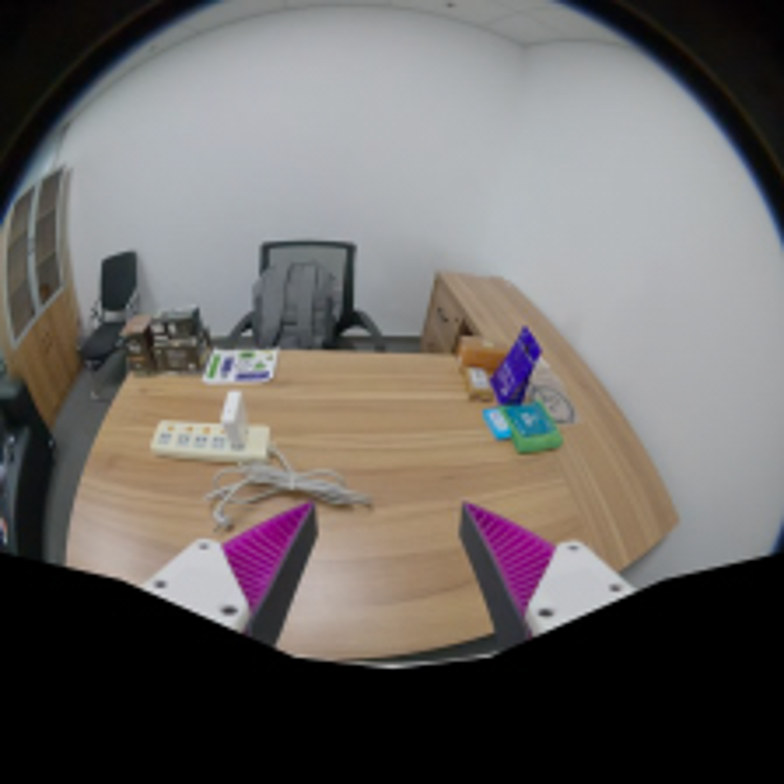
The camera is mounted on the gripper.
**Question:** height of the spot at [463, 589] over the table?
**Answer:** 0.000 m.

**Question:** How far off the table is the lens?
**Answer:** 0.494 m.

